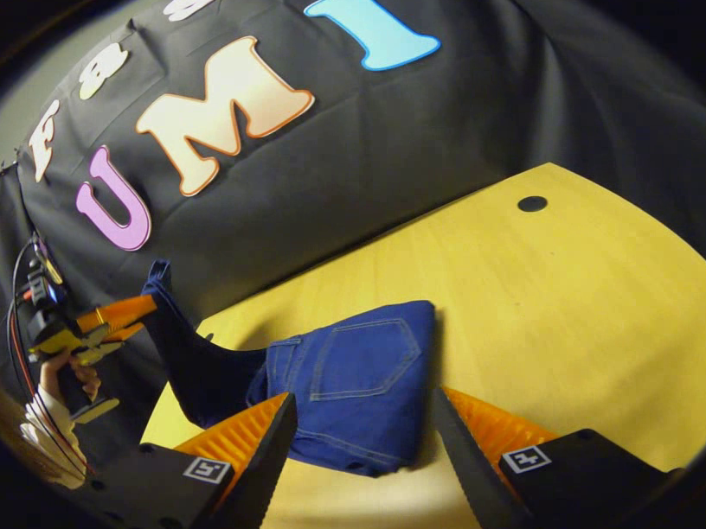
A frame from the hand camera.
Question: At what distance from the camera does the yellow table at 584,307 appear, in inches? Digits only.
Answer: 9.3

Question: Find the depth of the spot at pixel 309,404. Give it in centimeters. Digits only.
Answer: 27.4

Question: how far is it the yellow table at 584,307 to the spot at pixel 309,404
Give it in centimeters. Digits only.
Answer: 34.1

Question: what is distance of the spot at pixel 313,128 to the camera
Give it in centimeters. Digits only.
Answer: 51.7

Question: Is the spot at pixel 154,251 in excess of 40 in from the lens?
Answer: no

